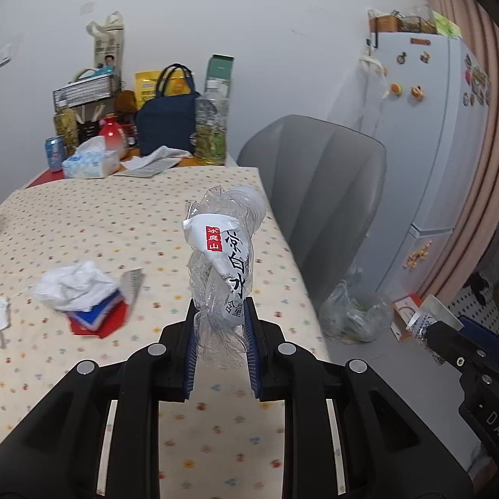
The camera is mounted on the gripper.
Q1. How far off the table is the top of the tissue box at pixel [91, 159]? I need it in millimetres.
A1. It reaches 92 millimetres.

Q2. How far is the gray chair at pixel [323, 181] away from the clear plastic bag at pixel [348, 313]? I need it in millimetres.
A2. About 622 millimetres.

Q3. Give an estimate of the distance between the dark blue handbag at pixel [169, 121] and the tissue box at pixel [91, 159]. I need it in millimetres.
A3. Best guess: 245 millimetres.

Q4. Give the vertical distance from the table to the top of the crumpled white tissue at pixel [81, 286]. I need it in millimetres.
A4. Its top is 51 millimetres up.

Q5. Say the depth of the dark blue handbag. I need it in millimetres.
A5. 593 millimetres or so.

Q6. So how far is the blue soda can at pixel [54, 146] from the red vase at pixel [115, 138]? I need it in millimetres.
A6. Around 212 millimetres.

